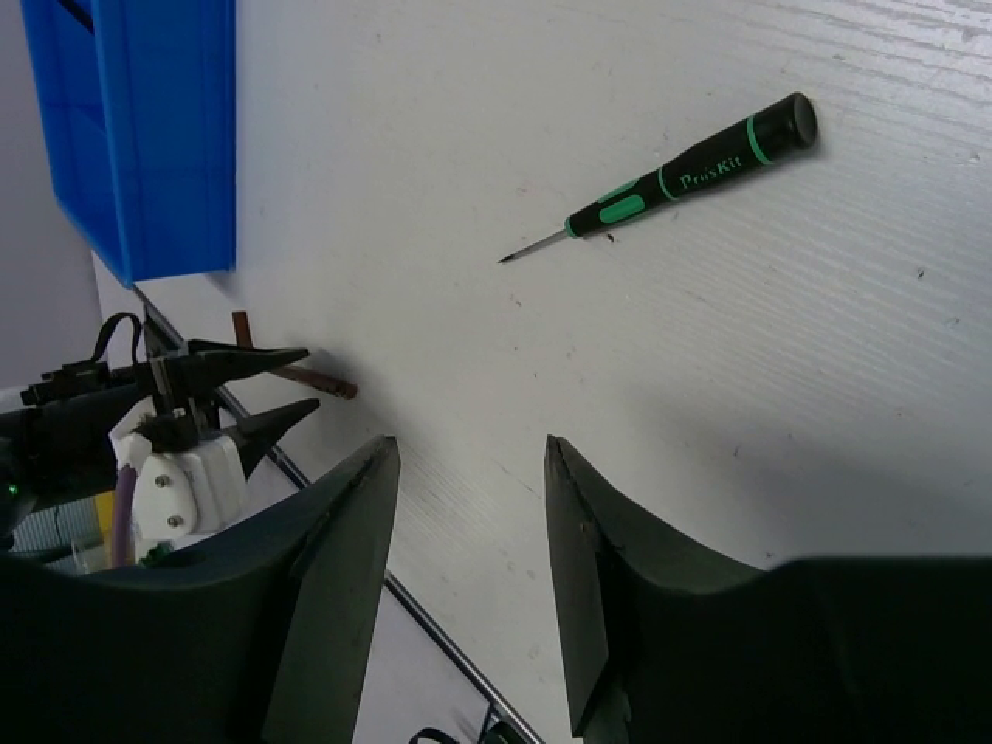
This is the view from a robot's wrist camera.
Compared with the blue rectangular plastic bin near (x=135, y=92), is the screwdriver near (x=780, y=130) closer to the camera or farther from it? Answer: closer
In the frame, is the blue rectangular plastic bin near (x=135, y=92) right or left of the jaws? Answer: left
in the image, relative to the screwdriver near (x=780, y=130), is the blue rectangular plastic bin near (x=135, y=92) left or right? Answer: left
